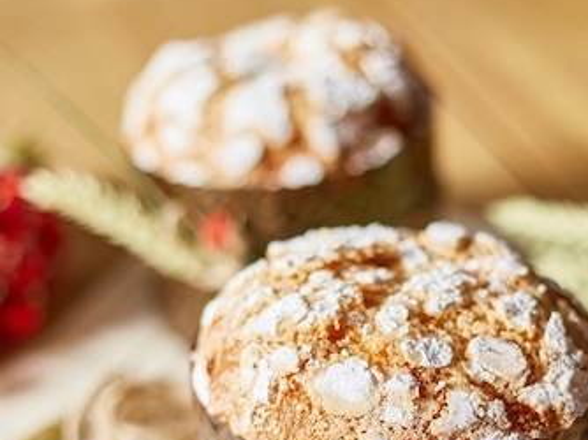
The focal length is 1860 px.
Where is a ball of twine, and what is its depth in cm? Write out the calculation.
Pixel: (138, 430)
Opposite edges: (69, 421), (196, 437)
Apparent size = √((196 − 69)² + (437 − 421)²) = 128 px
Actual size ≈ 4.4 cm
Depth = focal length × actual size / apparent size = 1860 × 4.4 / 128 = 63.9 cm
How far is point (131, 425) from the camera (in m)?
0.64
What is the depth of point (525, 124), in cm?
82.5
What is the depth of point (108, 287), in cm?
73.6
